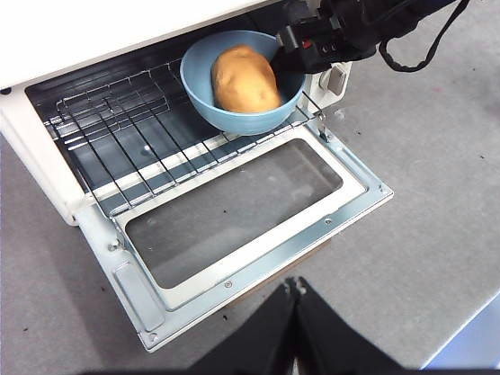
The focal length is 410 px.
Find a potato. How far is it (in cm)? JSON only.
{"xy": [245, 79], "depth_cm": 39.2}
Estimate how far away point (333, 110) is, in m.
0.57
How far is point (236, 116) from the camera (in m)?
0.38
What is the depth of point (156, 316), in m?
0.35
